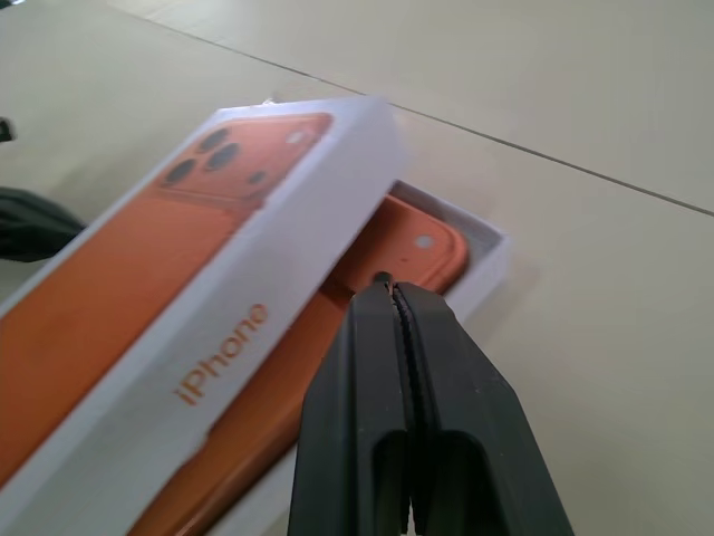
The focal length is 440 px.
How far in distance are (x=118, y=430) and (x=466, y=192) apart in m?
0.155

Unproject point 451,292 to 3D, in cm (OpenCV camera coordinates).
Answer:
(3.3, 0.8, 14.3)

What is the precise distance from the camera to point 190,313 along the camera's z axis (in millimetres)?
106

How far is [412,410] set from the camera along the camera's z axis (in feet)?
0.207

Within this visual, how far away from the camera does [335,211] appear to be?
13.0 centimetres

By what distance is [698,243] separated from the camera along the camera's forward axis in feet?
0.498

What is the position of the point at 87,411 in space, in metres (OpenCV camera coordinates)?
(-0.059, 0.032, 0.097)

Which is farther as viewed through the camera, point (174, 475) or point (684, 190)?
point (684, 190)

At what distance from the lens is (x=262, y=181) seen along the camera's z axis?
0.137 meters

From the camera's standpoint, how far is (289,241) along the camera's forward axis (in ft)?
0.398

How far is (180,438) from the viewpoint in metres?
0.106

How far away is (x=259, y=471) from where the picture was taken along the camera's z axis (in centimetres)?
11.7

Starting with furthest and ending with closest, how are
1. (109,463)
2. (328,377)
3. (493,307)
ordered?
(493,307) > (109,463) > (328,377)

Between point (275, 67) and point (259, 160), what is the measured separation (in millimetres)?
207

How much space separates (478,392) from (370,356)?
16 mm

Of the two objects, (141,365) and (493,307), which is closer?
(141,365)

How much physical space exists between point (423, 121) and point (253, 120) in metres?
0.098

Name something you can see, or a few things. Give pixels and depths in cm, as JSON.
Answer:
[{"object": "orange phone", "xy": [415, 249], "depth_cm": 14.8}, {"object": "white box", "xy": [483, 262], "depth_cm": 14.9}]
